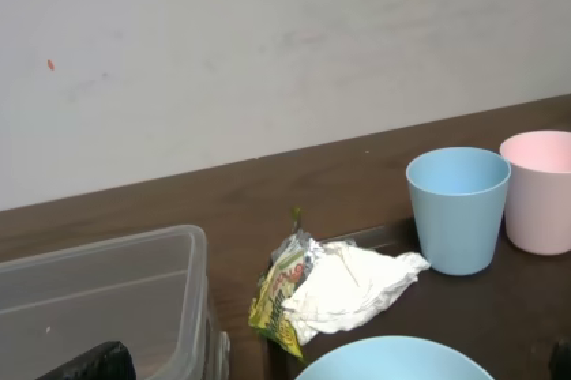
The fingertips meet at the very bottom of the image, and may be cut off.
Determine the axial distance between the fingertips and the crumpled wrapper seen at column 277, row 296. Round it.

7 in

Sideways move to line up with the crumpled wrapper seen at column 277, row 296, please. Round it.

Left 2 in

